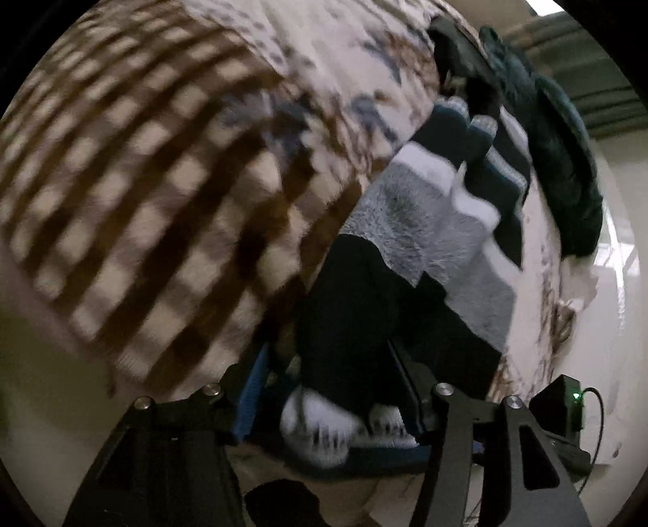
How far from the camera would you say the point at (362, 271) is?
4.6 inches

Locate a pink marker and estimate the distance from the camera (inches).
I don't see the pink marker anywhere in the frame.

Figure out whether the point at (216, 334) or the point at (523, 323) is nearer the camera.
The point at (216, 334)

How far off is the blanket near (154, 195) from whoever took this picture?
3.2 inches

